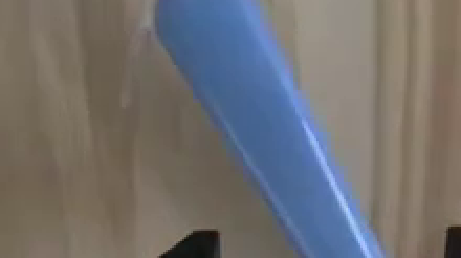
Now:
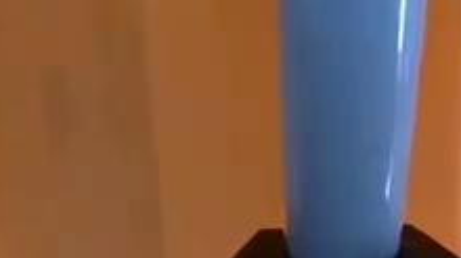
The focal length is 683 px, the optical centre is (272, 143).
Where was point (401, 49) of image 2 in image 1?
moved
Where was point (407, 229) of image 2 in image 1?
on the gripper
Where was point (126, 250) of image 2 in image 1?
out of view
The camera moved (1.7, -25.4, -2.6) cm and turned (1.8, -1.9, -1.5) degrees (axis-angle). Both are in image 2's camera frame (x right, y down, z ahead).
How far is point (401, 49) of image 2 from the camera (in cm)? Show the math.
Match in image 1: it moved, so can't triangulate
Depth ~ 8.0 cm
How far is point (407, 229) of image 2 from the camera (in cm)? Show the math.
Match in image 1: it moves with the camera, so can't triangulate
Depth ~ 10.1 cm
